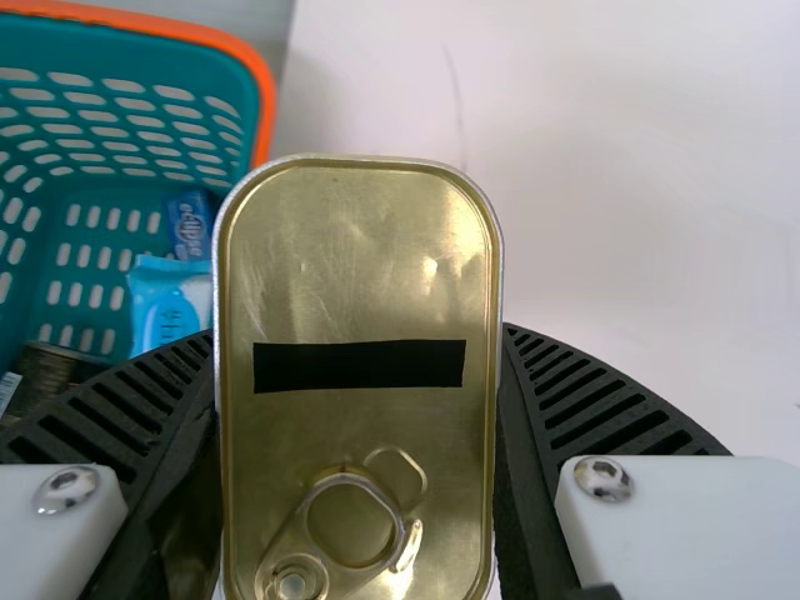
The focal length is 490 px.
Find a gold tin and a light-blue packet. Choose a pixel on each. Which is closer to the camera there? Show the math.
Gold tin: at (359, 459), depth ≈ 9.8 cm
Light-blue packet: at (170, 290), depth ≈ 37.7 cm
Compare the depths: 9.8 < 37.7
Closer: gold tin
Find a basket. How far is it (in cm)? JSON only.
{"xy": [129, 109], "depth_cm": 34.1}
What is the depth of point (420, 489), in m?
0.100
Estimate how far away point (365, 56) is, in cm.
34.0
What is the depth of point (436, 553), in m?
0.100
